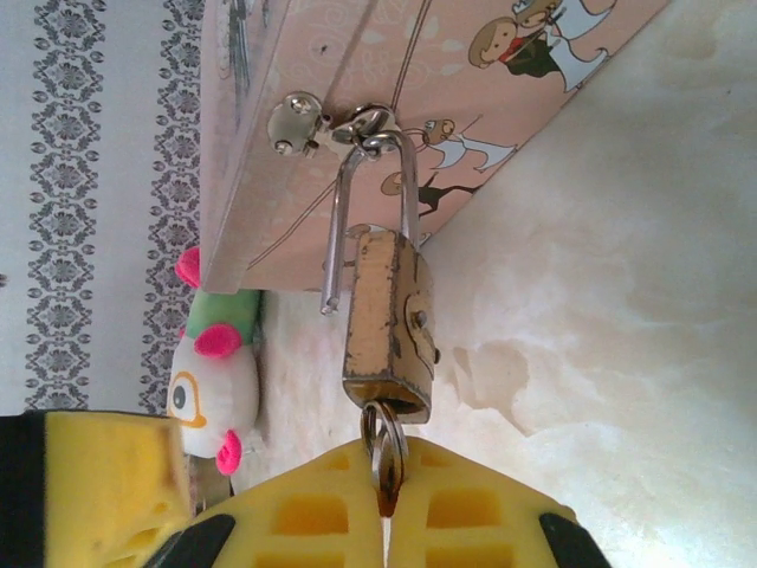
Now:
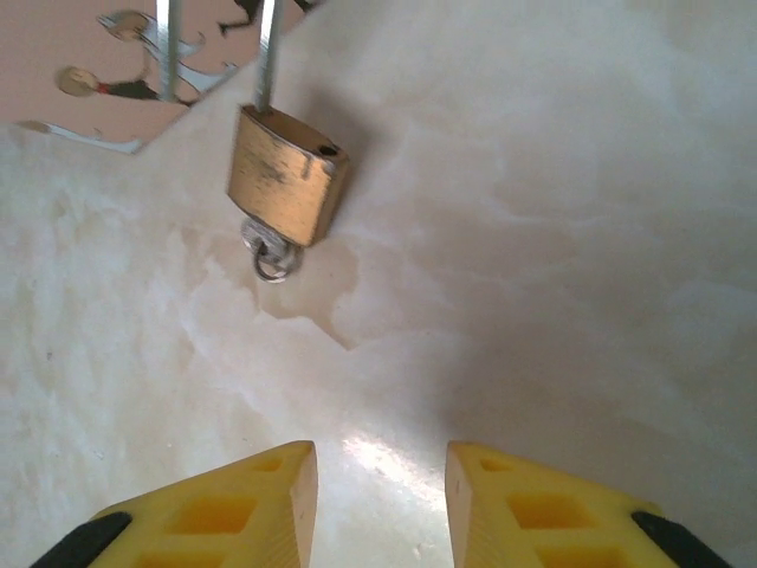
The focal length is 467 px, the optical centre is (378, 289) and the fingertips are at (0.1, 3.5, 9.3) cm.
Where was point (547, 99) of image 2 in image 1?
[660, 222]
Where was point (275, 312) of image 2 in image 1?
[471, 403]
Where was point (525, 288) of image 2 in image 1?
[665, 385]
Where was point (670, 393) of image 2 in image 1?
out of view
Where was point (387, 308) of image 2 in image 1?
[553, 402]
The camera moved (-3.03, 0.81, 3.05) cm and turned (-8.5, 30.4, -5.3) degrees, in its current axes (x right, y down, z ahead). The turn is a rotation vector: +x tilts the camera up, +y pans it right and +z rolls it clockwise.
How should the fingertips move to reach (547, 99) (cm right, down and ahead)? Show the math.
Match in image 1: (660, 222)
Lens distortion: small
With the camera's turn undone = (660, 222) rotated by (8.5, -30.4, 5.3) degrees = (394, 176)
Disparity in x = 394 - 547 = -153 px
Pixels from centre = 394 - 378 = 16 px
Depth = (focal length · move right - pixels from centre · move ahead) / disparity = (467 · (-3.03) - 16 · 3.05) / (-153) = (-1415.01 - 48.8) / (-153) = -1463.81 / (-153) = 9.6 cm
Right of the camera = (x - centre x) · depth / focal length = (547 - 378) · 9.6 / 467 = 3.5 cm
Down from the camera = (y - centre y) · depth / focal length = (99 - 289) · 9.6 / 467 = -3.9 cm
From the fingertips = (right, down, depth) - fingertips = (3.5, -3.9, 9.6) - (0.1, 3.5, 9.3) = (3.4, -7.4, 0.3) cm
Is that point where the fingertips would close? no
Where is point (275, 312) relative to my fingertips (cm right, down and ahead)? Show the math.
Match in image 1: (471, 403)
Lens distortion: small
With the camera's turn undone = (471, 403) rotated by (8.5, -30.4, 5.3) degrees = (209, 330)
Disparity in x = 209 - 275 = -66 px
Pixels from centre = 209 - 378 = -169 px
Depth = (focal length · move right - pixels from centre · move ahead) / disparity = (467 · (-3.03) - (-169) · 3.05) / (-66) = (-1415.01 - (-515.45)) / (-66) = -899.56 / (-66) = 13.6 cm
Right of the camera = (x - centre x) · depth / focal length = (275 - 378) · 13.6 / 467 = -3.0 cm
Down from the camera = (y - centre y) · depth / focal length = (312 - 289) · 13.6 / 467 = 0.7 cm
From the fingertips = (right, down, depth) - fingertips = (-3.0, 0.7, 13.6) - (0.1, 3.5, 9.3) = (-3.1, -2.8, 4.3) cm
Is that point where the fingertips would close? no
